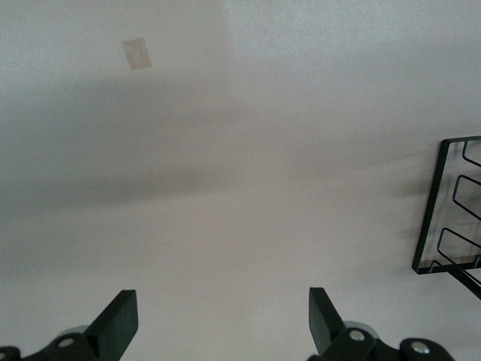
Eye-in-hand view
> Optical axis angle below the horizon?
66°
